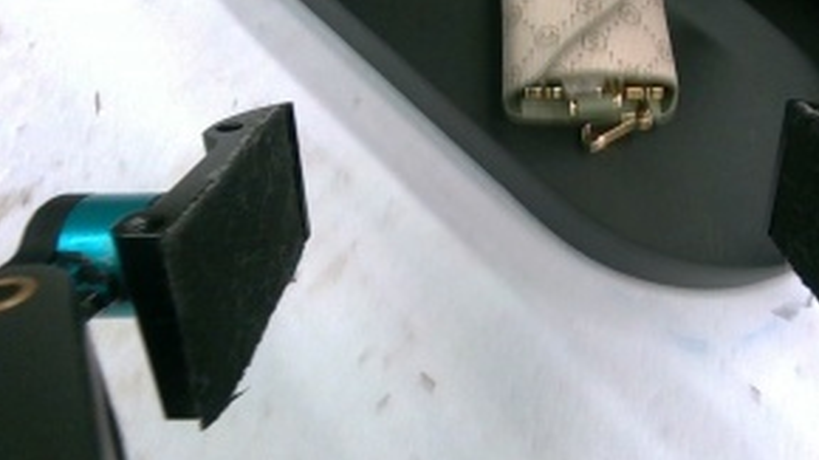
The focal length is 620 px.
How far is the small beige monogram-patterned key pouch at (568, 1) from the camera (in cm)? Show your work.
True span ≈ 5.8 cm
Edges: (501, 1), (662, 1)
Span in pixels = 662 - 501 = 161 px
Depth = focal length * true span / span in pixels = 620 * 5.8 / 161 = 22.3 cm
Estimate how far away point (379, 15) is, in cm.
24.1
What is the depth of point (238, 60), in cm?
23.0
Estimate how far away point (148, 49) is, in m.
0.231
